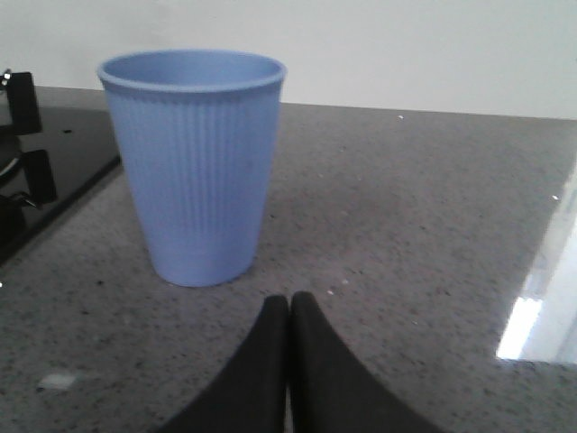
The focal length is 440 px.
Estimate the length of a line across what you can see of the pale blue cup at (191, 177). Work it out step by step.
True span ≈ 12.9 cm
Edges: (191, 50), (191, 286)
Span in the image = 286 - 50 = 236 px
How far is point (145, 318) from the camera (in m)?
0.209
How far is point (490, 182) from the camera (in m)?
0.373
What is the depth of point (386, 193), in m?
0.343
